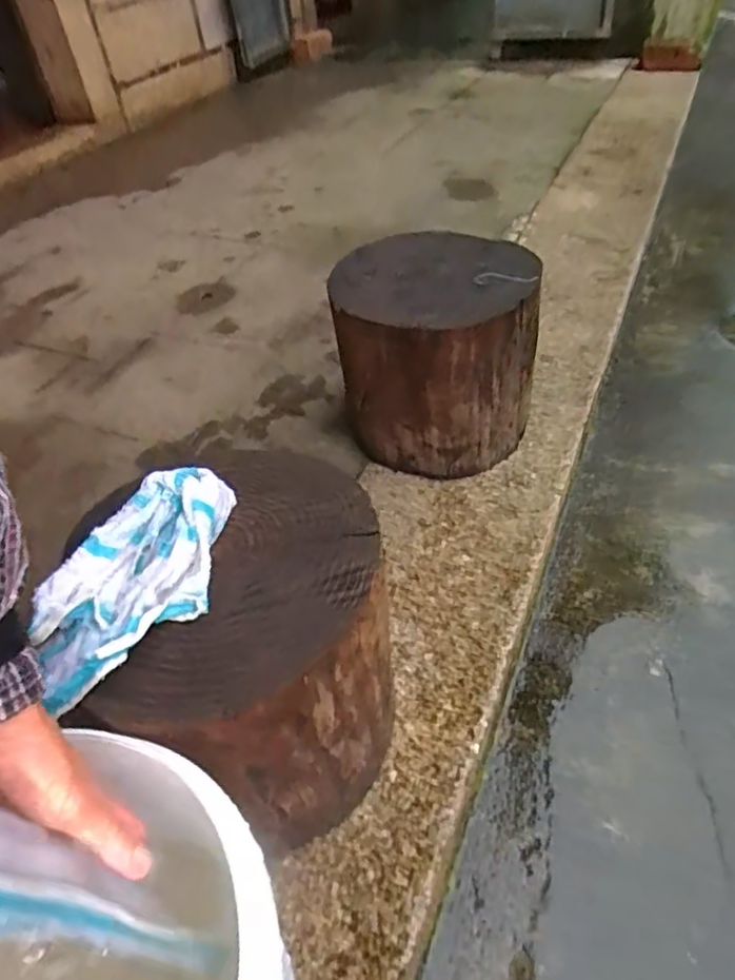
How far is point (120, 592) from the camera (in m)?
0.408
